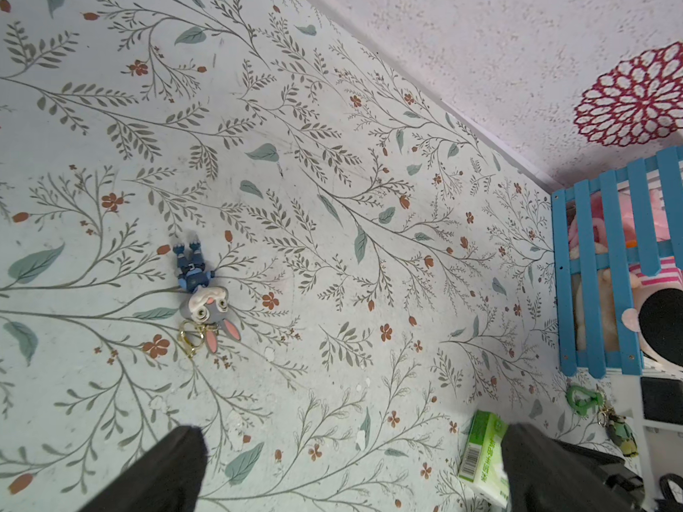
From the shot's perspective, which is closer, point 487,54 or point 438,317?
point 438,317

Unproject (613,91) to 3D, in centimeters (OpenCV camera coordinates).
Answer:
(38.9, -22.1, 45.0)

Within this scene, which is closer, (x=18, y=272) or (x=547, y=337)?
(x=18, y=272)

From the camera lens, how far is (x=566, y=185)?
63.7 cm

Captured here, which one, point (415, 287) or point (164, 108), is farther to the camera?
point (415, 287)

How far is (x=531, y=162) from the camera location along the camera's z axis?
0.594 meters

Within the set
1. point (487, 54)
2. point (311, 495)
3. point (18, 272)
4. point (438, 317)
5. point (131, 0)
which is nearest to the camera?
point (18, 272)

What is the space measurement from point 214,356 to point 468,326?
0.977 feet

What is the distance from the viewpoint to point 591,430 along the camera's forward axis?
49.9 centimetres

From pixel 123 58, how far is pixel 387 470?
417 millimetres

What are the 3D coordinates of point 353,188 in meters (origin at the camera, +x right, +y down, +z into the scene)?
(0.014, -0.071, 0.376)

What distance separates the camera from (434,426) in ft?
1.180

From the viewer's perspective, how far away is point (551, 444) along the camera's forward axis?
8.0cm

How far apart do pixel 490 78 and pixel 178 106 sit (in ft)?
1.383

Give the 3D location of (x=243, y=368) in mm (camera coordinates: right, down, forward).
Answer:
(-80, 86, 282)

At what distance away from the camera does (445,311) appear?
40.4 centimetres

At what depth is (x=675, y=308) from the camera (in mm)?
416

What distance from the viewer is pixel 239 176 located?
0.317 metres

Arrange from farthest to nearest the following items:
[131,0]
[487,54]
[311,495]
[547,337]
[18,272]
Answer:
[547,337], [487,54], [131,0], [311,495], [18,272]

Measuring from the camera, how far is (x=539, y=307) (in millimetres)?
499

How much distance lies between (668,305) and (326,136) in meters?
0.494

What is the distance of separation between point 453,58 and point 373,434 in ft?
1.537

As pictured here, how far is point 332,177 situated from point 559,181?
0.510 m
